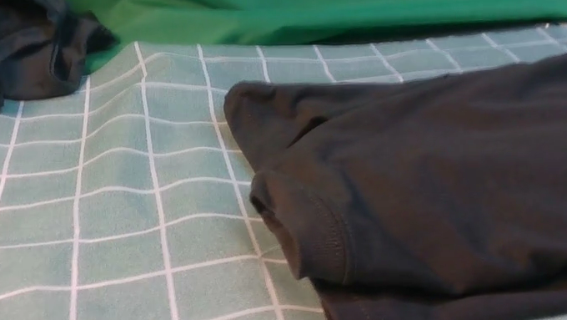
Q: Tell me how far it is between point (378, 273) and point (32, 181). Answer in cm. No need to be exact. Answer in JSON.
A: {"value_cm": 23}
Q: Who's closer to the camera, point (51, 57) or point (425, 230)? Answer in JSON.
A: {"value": "point (425, 230)"}
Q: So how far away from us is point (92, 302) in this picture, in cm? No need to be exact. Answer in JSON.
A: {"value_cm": 36}
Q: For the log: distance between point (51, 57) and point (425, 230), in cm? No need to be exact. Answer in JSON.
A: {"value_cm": 34}
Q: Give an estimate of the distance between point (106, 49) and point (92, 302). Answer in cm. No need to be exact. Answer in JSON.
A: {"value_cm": 32}
